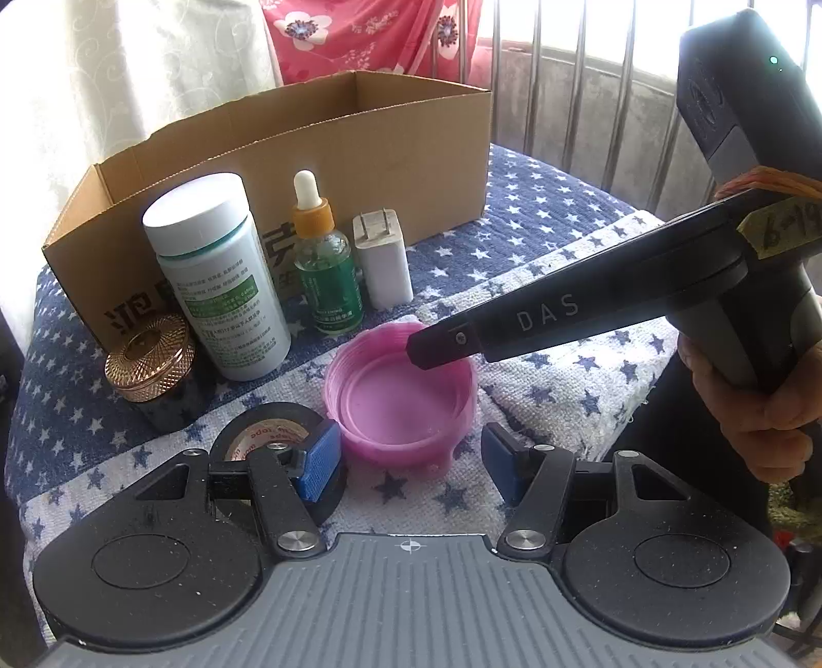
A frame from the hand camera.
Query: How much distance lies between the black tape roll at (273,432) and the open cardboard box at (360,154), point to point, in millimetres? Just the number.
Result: 166
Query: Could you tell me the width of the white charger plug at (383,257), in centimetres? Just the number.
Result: 3
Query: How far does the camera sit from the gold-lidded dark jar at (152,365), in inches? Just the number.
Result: 6
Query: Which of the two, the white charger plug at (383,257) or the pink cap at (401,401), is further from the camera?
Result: white charger plug
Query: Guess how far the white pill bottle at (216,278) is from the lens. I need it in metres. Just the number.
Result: 0.16
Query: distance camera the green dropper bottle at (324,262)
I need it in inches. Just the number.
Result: 8
